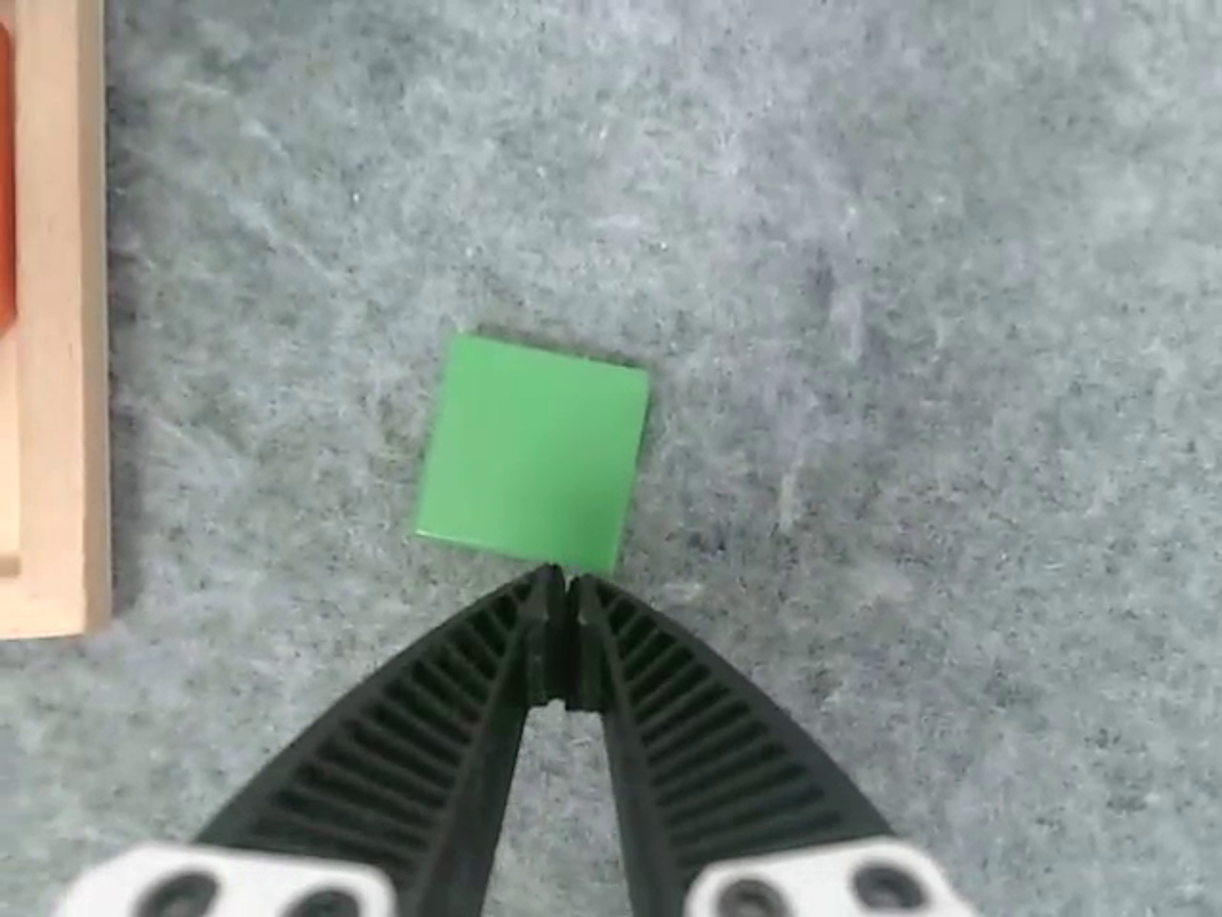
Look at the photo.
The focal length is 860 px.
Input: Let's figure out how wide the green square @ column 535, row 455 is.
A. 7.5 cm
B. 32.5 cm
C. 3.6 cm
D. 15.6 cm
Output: C. 3.6 cm
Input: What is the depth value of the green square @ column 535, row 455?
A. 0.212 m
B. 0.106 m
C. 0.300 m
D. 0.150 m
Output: D. 0.150 m
